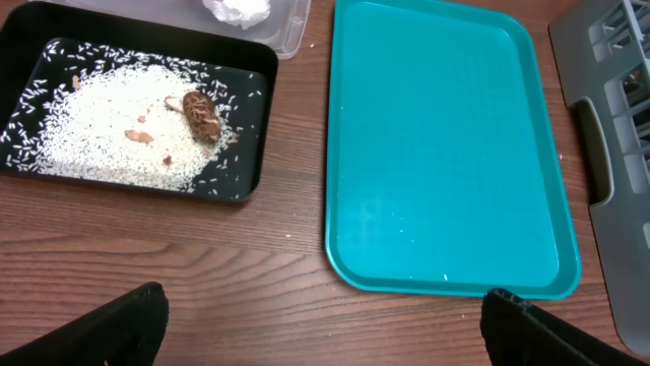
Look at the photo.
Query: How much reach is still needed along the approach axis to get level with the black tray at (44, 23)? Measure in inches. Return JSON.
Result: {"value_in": 12.5}
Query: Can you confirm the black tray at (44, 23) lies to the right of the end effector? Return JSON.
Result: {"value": false}
